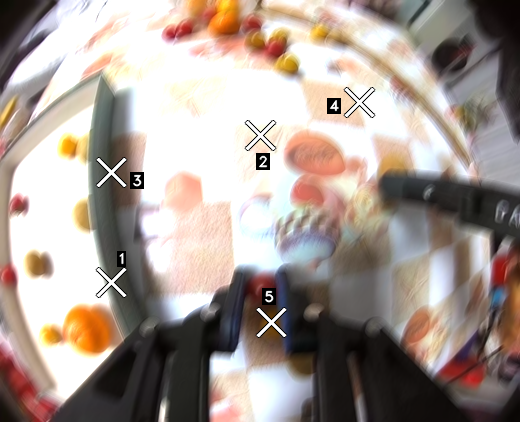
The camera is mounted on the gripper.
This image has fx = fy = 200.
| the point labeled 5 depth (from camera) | 0.113 meters |
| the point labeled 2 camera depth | 0.144 meters |
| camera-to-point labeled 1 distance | 0.089 meters |
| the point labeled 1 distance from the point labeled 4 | 0.264 meters |
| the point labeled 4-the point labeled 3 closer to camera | The point labeled 3 |
